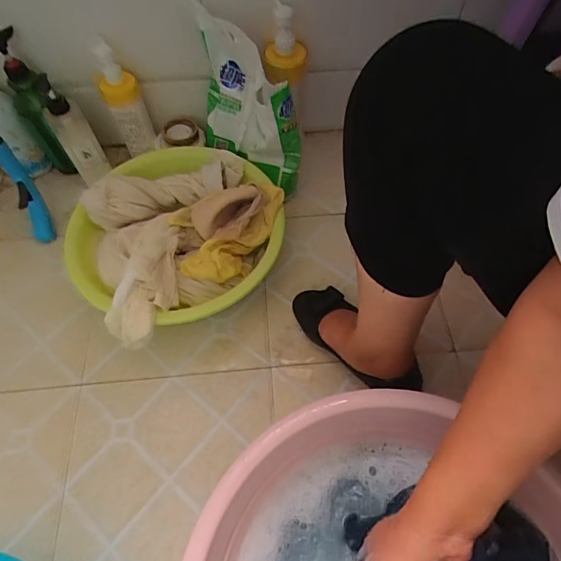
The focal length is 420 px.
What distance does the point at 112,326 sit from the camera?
0.609m

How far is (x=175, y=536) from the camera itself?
1.824 feet

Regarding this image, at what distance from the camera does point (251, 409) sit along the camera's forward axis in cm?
64.0

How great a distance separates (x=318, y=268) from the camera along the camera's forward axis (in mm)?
785

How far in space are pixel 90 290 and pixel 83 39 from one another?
422mm

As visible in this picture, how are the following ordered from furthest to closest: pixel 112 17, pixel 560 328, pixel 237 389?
pixel 112 17
pixel 237 389
pixel 560 328

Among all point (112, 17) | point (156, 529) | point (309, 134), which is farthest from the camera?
point (309, 134)

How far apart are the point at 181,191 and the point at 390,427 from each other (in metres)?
0.526

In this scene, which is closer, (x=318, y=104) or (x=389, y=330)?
(x=389, y=330)

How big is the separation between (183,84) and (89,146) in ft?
0.813

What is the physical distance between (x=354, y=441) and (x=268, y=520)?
134 millimetres

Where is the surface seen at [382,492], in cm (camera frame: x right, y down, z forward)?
(12.1, 24.9, 49.3)

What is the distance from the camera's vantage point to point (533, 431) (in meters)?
0.307

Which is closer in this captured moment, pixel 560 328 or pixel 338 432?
pixel 560 328

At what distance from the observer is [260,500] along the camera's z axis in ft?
1.567

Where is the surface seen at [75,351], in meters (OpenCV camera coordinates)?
(-0.333, 0.116, 0.686)

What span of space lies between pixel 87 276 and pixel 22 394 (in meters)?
0.214

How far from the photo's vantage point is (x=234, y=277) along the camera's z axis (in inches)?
26.66

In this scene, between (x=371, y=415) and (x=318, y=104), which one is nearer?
(x=371, y=415)

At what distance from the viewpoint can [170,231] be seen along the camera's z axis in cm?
65.2

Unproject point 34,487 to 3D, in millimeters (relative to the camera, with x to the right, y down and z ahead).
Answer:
(-347, 293, 597)

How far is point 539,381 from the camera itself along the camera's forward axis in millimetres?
301

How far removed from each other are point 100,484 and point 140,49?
826mm
